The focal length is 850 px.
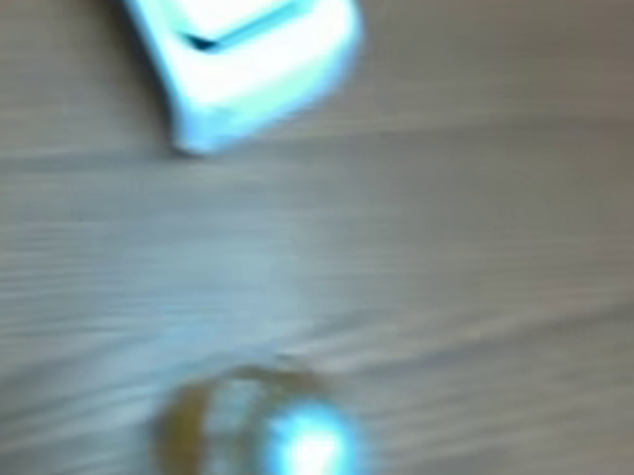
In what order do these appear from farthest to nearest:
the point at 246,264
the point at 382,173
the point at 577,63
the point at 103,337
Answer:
the point at 577,63 → the point at 382,173 → the point at 246,264 → the point at 103,337

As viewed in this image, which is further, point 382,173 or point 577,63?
point 577,63

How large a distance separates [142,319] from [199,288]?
3.2 centimetres

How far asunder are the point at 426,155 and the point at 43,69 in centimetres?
20.1

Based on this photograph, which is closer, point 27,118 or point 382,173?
point 27,118

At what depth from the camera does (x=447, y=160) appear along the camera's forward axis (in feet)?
1.508

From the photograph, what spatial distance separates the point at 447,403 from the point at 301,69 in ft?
0.574

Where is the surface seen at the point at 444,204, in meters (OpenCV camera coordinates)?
(0.062, -0.016, 0.453)

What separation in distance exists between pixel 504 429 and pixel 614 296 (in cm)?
9.2

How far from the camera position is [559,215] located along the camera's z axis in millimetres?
469

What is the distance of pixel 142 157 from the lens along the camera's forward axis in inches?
16.34

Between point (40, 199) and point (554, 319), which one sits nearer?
point (40, 199)

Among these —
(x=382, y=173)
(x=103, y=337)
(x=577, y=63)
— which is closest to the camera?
(x=103, y=337)

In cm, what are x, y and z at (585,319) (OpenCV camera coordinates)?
(13.2, 4.2, 45.9)

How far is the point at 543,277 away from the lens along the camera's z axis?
0.458m

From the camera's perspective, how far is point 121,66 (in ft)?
1.390

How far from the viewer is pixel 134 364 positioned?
39.1cm

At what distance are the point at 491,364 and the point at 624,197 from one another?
11.9 cm

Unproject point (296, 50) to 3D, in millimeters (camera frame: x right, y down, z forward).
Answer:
(-11, -82, 385)

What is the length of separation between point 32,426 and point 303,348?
134 mm

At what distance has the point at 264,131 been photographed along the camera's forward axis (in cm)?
43.6

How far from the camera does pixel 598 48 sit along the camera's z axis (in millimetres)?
500

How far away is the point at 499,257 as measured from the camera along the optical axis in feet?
1.491
